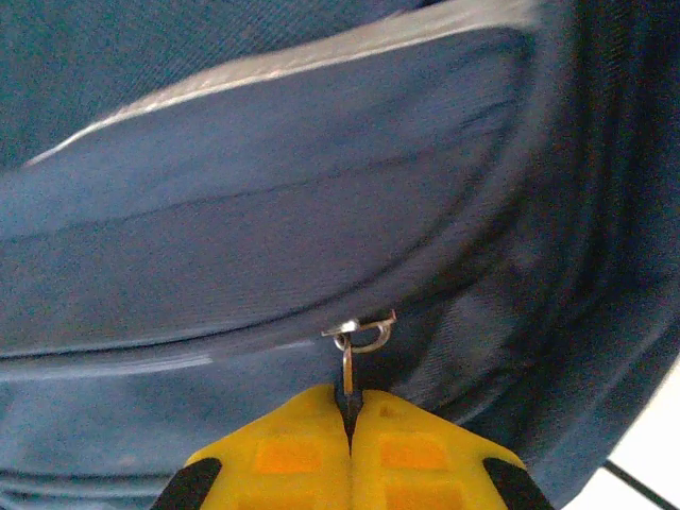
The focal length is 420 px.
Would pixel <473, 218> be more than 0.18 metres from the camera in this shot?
no
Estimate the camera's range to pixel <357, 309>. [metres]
approx. 0.083 metres
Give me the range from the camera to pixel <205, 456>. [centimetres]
approx. 6.4 centimetres
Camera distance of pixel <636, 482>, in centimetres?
approx. 14.4 centimetres
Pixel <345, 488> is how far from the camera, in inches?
approx. 2.2 inches
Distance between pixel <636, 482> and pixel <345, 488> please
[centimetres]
approx. 14.2 centimetres
